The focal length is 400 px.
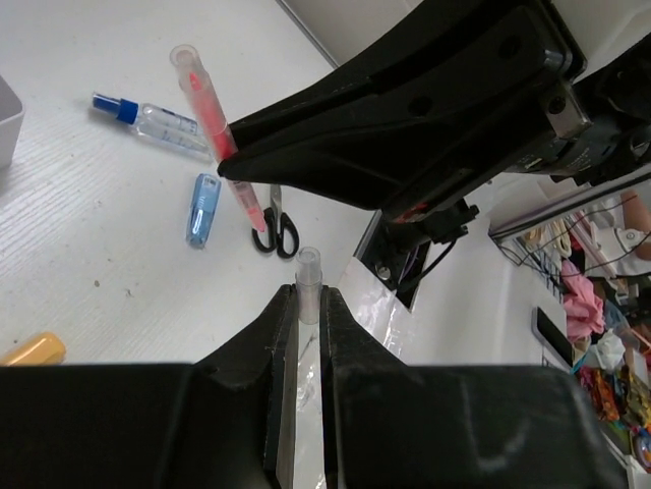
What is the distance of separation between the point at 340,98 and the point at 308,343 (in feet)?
1.16

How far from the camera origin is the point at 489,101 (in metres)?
0.14

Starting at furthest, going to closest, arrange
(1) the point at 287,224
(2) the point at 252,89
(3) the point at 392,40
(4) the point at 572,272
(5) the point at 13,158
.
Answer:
(4) the point at 572,272 → (2) the point at 252,89 → (1) the point at 287,224 → (5) the point at 13,158 → (3) the point at 392,40

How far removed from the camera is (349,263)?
1.821 ft

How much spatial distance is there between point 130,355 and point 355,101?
0.983ft

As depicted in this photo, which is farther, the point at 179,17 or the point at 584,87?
the point at 179,17

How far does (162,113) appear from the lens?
416 mm

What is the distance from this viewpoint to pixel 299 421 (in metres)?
0.12

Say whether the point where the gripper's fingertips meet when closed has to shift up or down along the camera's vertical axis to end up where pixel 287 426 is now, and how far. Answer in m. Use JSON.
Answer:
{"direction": "down", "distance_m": 0.022}

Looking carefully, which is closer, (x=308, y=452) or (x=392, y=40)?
(x=392, y=40)

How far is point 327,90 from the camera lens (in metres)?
0.15

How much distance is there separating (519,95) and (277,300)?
0.10 m

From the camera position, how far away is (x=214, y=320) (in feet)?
1.31

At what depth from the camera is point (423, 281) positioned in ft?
2.15

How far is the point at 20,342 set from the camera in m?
0.29

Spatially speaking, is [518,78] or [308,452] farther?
[308,452]

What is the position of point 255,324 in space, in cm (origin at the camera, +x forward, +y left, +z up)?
(10.3, 1.9, -1.9)

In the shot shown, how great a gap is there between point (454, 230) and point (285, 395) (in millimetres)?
496

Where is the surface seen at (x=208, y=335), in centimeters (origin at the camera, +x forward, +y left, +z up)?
(39.0, 11.8, -8.4)

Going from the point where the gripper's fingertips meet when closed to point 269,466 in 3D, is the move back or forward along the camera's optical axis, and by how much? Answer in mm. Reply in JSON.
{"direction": "back", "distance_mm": 77}

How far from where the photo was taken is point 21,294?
0.31 m

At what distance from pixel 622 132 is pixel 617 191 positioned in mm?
623

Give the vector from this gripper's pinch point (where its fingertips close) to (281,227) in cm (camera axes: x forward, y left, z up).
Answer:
(34.4, 5.2, 4.4)

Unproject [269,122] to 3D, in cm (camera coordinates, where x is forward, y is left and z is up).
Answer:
(15.4, 2.3, 4.9)

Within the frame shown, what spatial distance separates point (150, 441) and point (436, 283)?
675 millimetres

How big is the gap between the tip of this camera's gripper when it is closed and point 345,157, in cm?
5.9

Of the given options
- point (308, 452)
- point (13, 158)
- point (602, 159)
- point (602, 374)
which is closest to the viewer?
point (602, 159)
